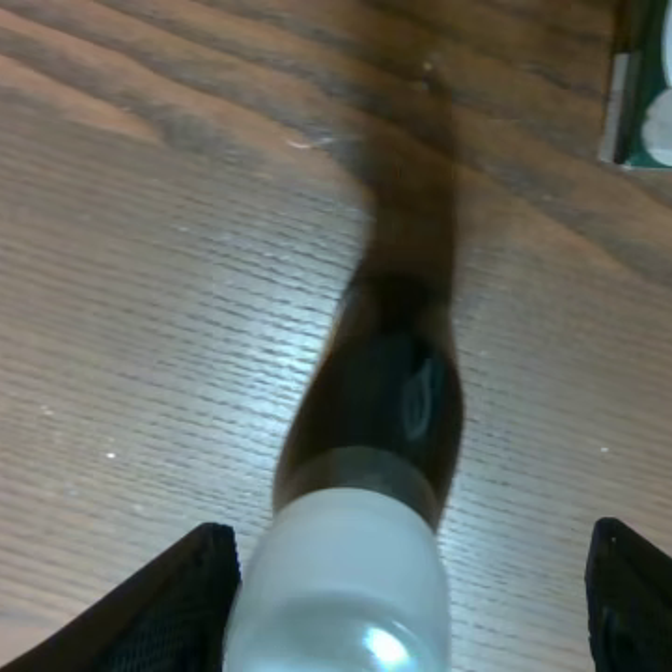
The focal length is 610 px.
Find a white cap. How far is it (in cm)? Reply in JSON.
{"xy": [344, 596], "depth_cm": 7.4}
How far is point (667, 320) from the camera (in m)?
0.176
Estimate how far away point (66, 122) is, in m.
0.162
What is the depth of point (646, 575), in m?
0.073
